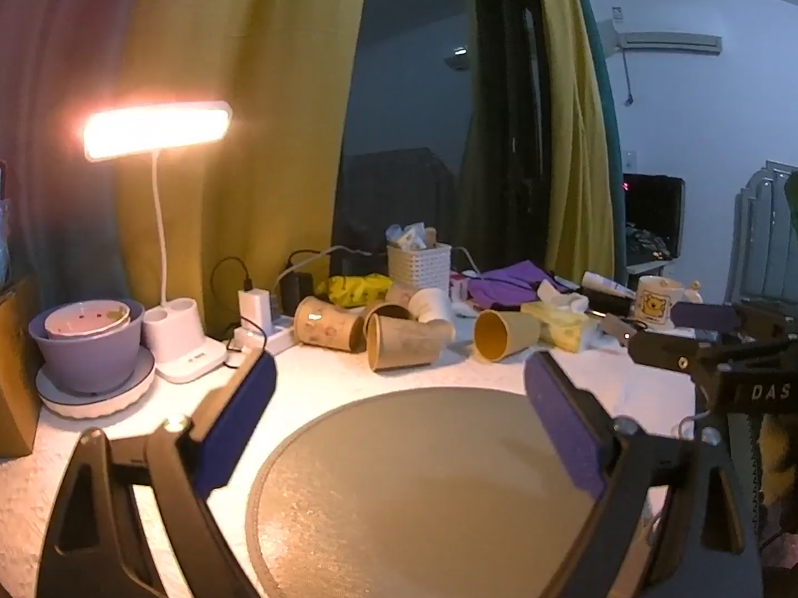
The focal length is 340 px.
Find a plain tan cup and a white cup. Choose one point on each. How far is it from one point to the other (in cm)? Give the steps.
Plain tan cup: pixel (502, 334), depth ≈ 43.8 cm
White cup: pixel (659, 294), depth ≈ 46.8 cm
Gap in the image plane ≈ 32.4 cm
Depth gap = 46.8 - 43.8 = 3.0 cm
Total distance = √(gap in the image plane² + depth gap²) = √(32.4² + 3.0²) = 32.5 cm
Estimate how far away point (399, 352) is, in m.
0.40
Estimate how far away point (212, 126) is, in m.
0.28
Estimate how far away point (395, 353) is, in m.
0.39
